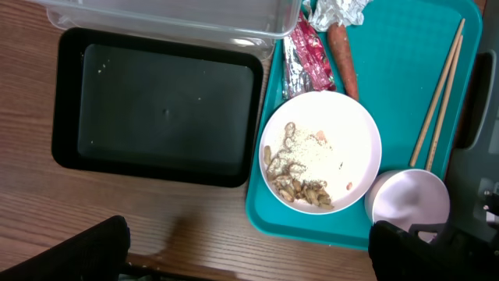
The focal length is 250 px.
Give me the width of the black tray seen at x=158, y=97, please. 0.278 m
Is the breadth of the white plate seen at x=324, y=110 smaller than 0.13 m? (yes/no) no
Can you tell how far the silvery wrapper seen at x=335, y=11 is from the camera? 0.347 m
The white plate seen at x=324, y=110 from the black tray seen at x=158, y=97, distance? 0.249 m
